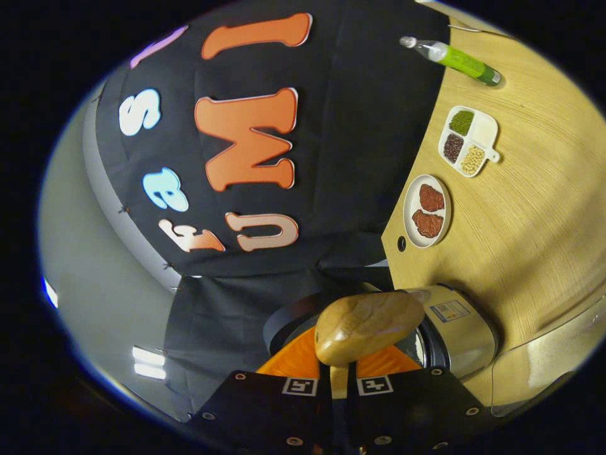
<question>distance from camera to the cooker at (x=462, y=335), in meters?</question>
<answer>Approx. 0.180 meters</answer>
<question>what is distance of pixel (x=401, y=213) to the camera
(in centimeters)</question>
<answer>Approx. 70.4 centimeters</answer>
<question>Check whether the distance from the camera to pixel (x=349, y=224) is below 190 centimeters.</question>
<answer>Yep</answer>
